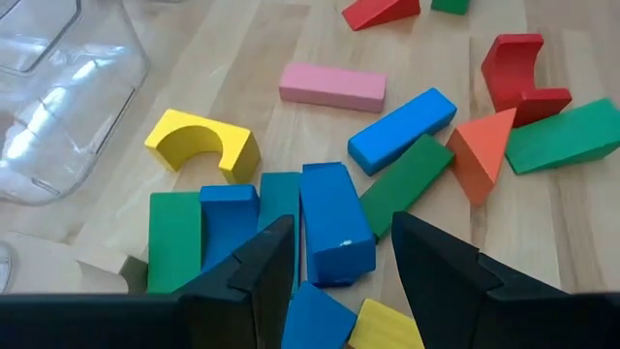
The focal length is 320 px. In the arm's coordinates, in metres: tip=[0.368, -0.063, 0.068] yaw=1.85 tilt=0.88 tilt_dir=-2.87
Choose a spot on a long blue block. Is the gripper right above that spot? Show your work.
Long blue block: at (334, 223)
Going straight down, the gripper lands at: (334, 265)
Gap right in the picture ≈ 0.000 m
Gap up in the picture ≈ 0.020 m
Picture right, in the arm's axes = (cos(yaw), sin(yaw)) = (cos(1.85), sin(1.85)) = (-0.276, 0.961)
Picture up, in the arm's axes = (-sin(yaw), cos(yaw)) = (-0.961, -0.276)
Move = gap right × picture right + gap up × picture up = 0.000 × (-0.276, 0.961) + 0.020 × (-0.961, -0.276) = (-0.019, -0.006) m
New position = tip + move = (0.368, -0.063) + (-0.019, -0.006) = (0.349, -0.069) m
Distance to move = √((-0.019)² + (-0.006)²) = 0.01992 m
Lined up (within 0.02 m)? 0.01992 < 0.02, so yes
